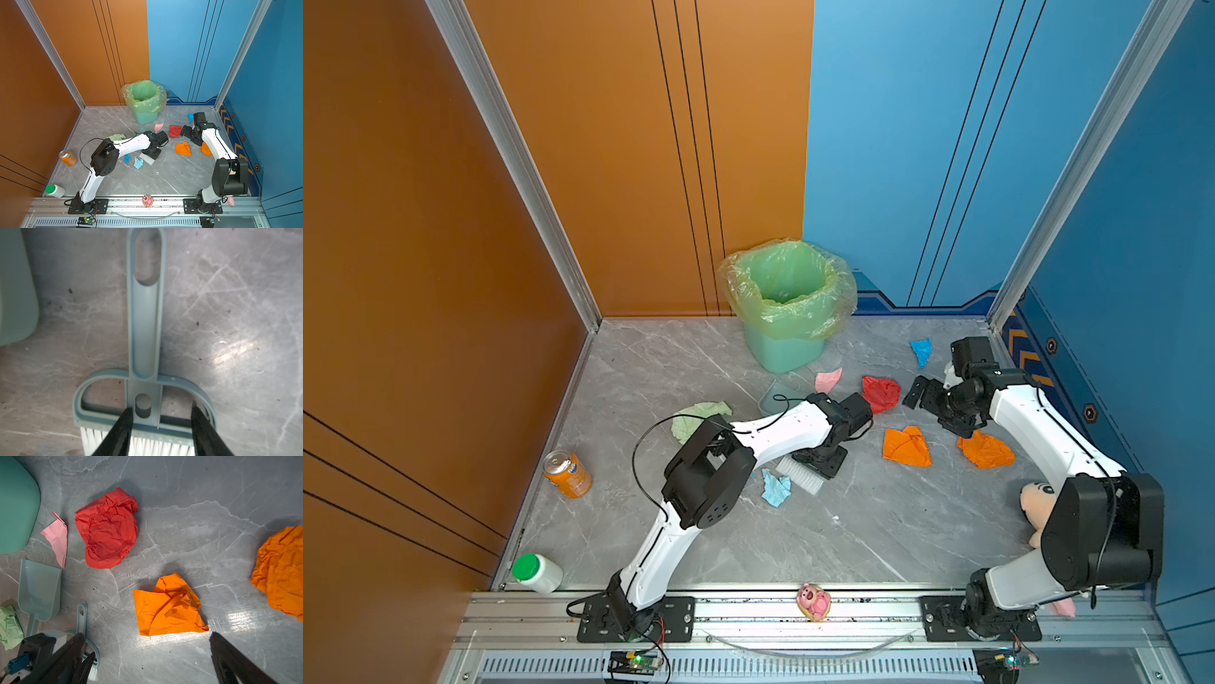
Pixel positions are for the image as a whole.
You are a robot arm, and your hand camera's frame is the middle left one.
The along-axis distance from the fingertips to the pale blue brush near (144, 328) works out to 0.012 m.
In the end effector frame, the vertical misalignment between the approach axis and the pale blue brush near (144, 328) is 0.059 m up.
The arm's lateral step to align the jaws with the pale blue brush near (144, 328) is 0.010 m to the left.
